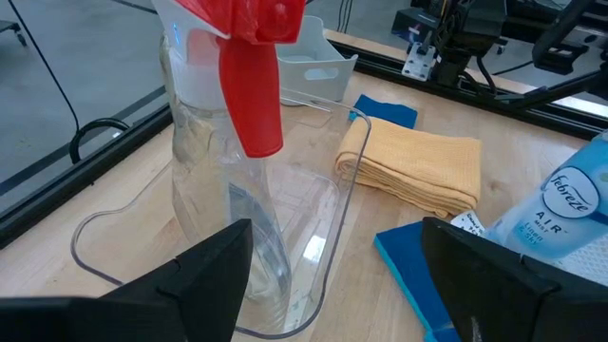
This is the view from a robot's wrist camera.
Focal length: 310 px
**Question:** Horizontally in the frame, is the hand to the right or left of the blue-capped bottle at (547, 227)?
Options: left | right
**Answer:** left

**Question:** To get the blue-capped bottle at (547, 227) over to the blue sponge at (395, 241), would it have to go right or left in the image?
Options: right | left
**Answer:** left

